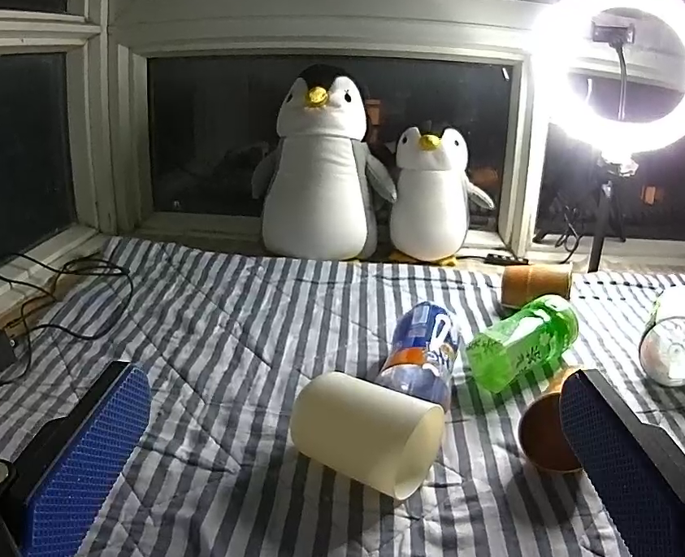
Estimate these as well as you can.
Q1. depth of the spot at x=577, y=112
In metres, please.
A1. The spot at x=577, y=112 sits about 0.633 metres away.

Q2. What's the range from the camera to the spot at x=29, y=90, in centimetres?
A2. The spot at x=29, y=90 sits about 62.8 centimetres away.

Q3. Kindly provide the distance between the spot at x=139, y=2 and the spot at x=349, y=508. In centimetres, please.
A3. Roughly 78.6 centimetres in a straight line.

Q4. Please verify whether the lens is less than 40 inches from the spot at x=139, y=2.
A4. yes

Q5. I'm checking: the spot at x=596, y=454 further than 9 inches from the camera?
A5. no

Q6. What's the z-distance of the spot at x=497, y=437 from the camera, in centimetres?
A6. Somewhere near 40.3 centimetres.

